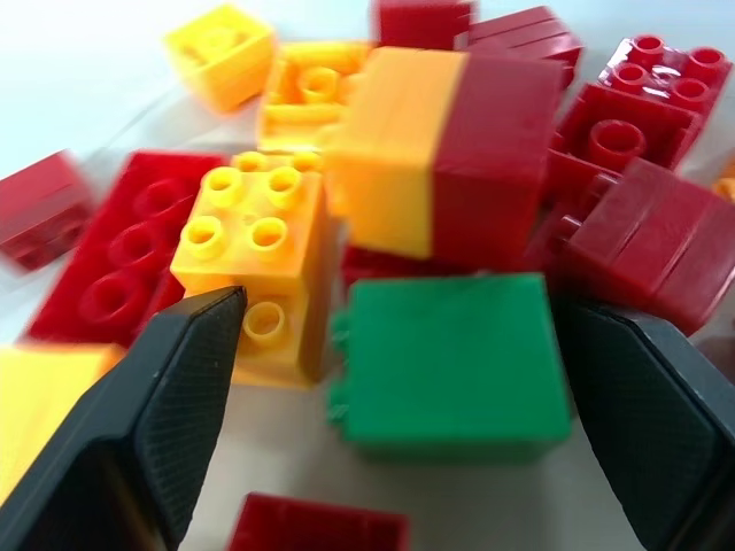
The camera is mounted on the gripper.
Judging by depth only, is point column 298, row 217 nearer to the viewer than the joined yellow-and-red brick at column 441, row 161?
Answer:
No.
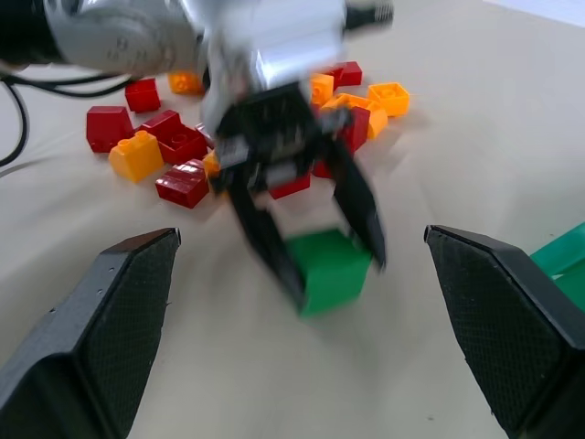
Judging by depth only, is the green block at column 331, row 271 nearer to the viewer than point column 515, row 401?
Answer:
No.
